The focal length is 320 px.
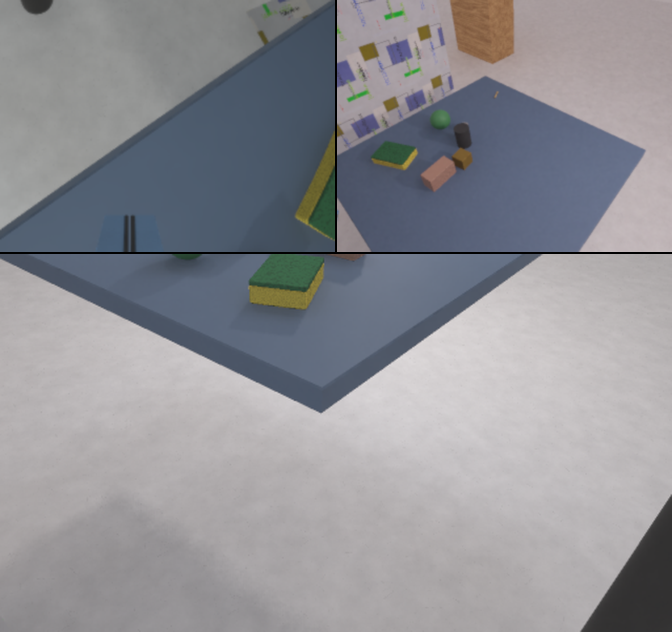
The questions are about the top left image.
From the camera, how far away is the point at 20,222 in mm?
240

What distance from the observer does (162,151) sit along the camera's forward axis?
27.2 centimetres

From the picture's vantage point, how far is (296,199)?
1.063ft

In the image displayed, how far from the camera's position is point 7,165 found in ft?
2.602

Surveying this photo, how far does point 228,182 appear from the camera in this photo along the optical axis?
0.295m

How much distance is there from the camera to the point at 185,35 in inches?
36.72

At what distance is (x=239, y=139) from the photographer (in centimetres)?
29.6

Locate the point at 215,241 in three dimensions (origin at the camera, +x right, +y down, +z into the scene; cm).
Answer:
(4.9, 11.1, 29.5)

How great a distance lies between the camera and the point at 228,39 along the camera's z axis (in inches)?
38.51

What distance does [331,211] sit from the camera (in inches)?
12.07
